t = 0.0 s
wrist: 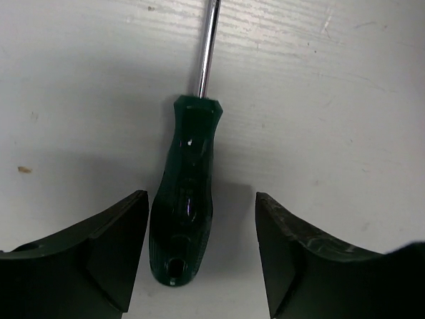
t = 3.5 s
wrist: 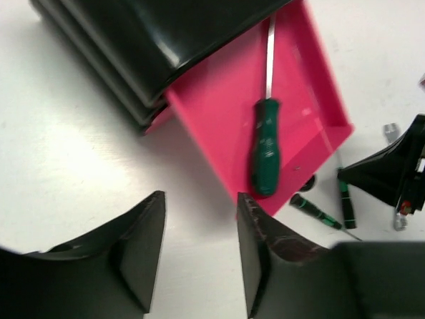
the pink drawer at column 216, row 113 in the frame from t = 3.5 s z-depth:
0.270 m
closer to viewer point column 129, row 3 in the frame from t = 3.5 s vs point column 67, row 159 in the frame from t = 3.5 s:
Point column 129, row 3 in the frame from t = 3.5 s
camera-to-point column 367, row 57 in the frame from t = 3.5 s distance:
0.517 m
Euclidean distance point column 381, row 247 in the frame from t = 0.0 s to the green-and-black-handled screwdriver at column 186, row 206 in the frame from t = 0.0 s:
0.141 m
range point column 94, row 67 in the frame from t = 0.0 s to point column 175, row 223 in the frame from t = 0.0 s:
0.081 m
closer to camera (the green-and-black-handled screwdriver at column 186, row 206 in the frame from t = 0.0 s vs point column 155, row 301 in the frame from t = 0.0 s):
The green-and-black-handled screwdriver at column 186, row 206 in the frame from t = 0.0 s
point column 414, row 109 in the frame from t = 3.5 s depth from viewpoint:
0.539 m
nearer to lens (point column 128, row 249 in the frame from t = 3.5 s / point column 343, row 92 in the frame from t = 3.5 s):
Point column 128, row 249 in the frame from t = 3.5 s
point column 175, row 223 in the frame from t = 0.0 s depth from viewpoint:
0.128 m
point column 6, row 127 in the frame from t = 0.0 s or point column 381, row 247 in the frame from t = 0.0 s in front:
Point column 6, row 127 in the frame from t = 0.0 s
